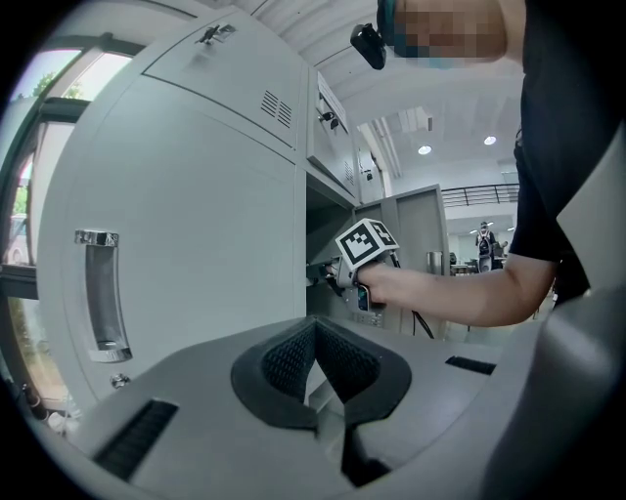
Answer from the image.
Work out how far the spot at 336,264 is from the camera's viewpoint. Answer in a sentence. I'd say 27.2 cm.
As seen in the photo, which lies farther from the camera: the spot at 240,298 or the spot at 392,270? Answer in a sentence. The spot at 392,270 lies farther out.
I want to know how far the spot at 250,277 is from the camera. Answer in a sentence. The depth is 16.5 cm.
